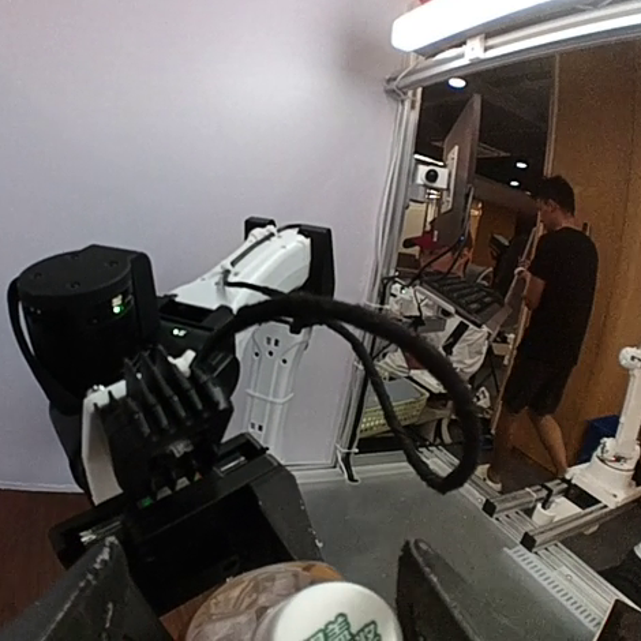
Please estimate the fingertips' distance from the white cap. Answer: Estimated at 2.1 cm.
